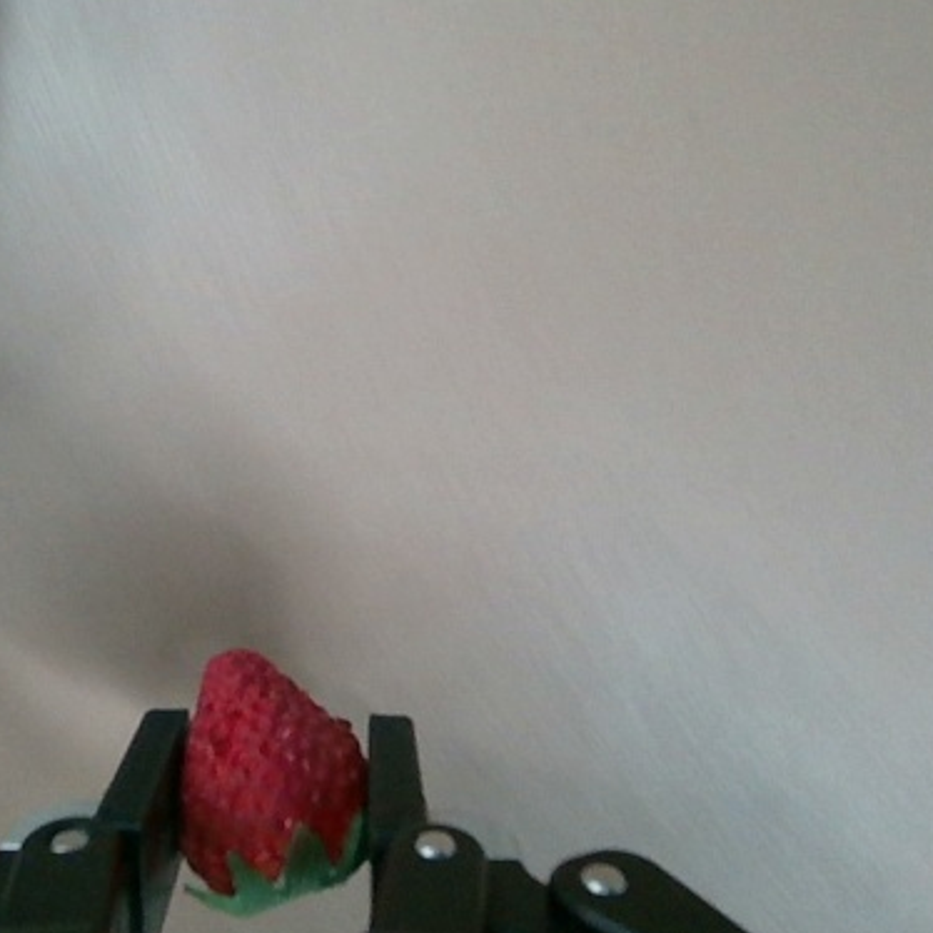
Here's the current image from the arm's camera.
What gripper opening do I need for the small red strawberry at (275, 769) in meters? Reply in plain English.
About 0.026 meters across.

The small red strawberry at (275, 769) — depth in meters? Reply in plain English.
Approximately 0.133 meters.

